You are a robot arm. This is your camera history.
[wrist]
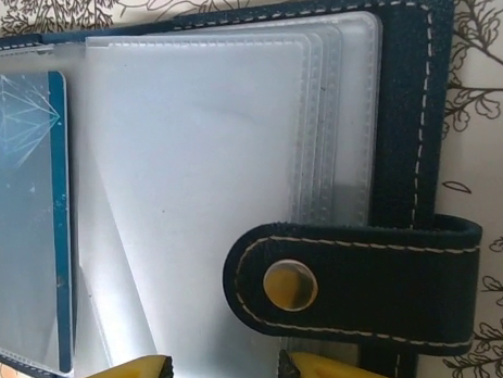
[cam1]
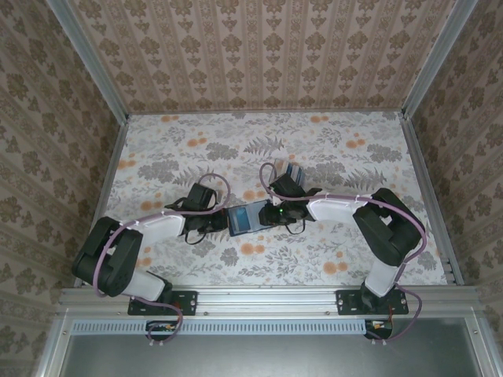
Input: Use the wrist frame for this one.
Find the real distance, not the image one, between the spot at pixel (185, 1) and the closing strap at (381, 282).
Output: About 7.8 centimeters.
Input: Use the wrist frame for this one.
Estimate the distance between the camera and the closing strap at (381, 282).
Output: About 7.0 centimeters.
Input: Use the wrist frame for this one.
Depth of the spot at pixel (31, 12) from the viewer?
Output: About 12.5 centimeters.
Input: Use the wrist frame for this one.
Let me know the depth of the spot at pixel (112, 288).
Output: About 11.4 centimeters.
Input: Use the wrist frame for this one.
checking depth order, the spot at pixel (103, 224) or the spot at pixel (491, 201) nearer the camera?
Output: The spot at pixel (491, 201).
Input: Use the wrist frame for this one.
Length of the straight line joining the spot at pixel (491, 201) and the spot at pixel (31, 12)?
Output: About 13.1 centimeters.
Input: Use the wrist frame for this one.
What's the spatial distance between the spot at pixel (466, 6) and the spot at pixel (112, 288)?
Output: About 10.3 centimeters.
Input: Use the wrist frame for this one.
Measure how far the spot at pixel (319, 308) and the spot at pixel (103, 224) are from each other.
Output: About 6.5 centimeters.
